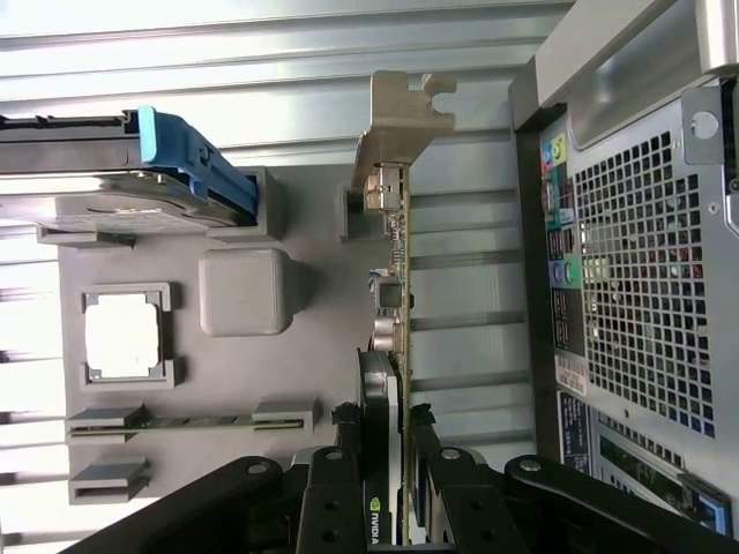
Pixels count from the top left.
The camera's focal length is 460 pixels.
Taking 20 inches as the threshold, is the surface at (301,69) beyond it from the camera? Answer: No.
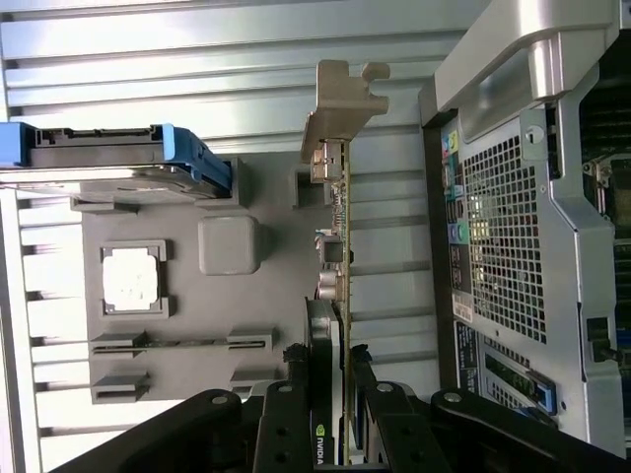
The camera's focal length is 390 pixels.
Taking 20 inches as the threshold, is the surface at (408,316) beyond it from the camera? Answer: No.
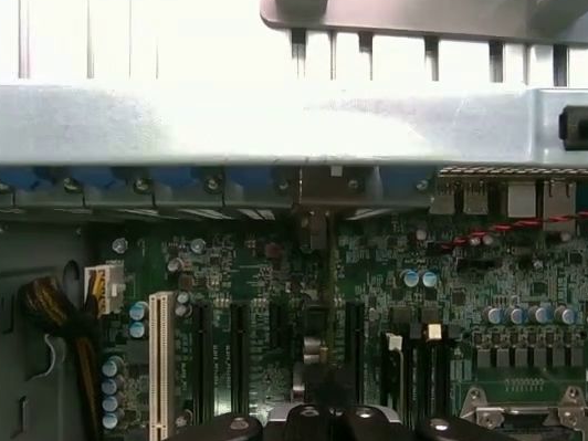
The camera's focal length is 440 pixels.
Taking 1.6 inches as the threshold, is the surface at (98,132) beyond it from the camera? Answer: Yes.
